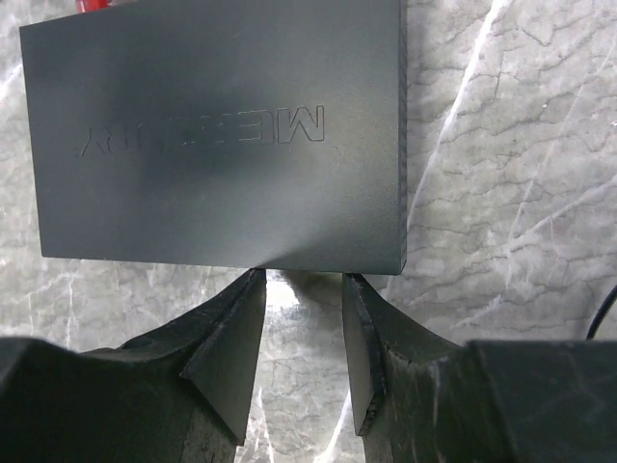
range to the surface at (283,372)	16.6 cm
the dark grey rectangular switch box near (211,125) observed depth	13.6 cm
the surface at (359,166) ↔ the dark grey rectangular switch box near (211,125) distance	5.6 cm
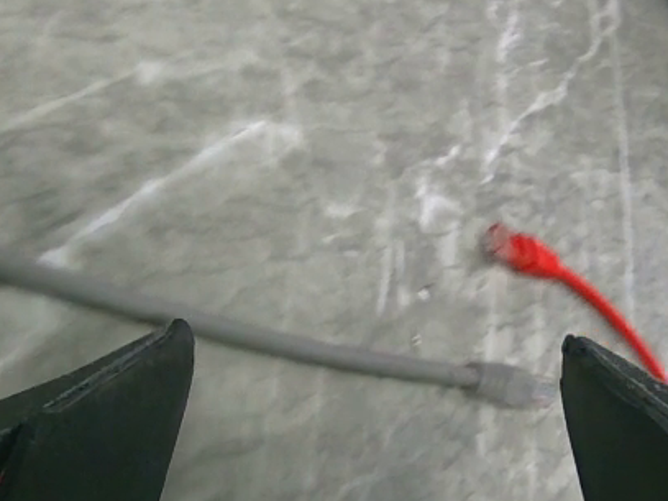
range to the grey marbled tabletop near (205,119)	19.0 cm
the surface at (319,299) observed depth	19.6 cm
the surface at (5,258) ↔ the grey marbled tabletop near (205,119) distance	6.8 cm
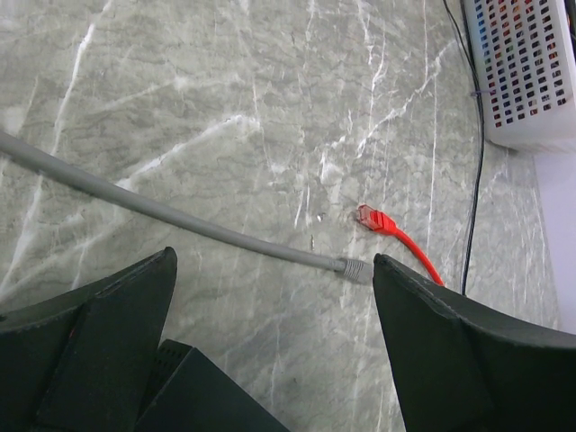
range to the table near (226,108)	18.8 cm
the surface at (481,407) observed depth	6.7 cm
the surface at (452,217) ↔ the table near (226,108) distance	27.1 cm
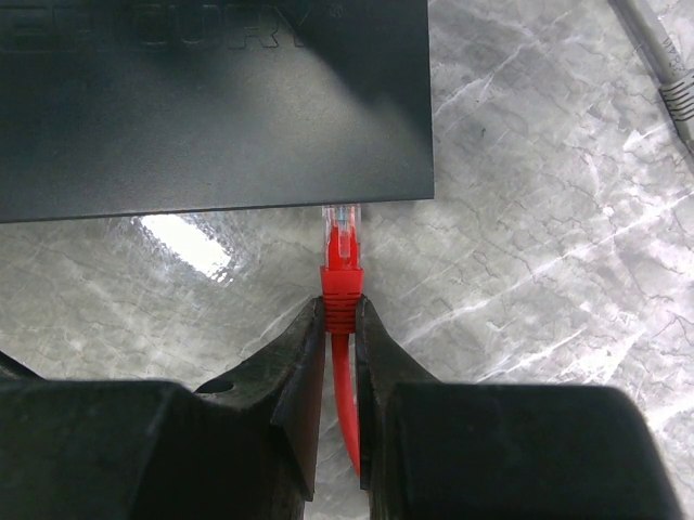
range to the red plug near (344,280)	14.3 cm
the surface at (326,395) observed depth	15.7 cm
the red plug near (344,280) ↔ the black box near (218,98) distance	6.7 cm
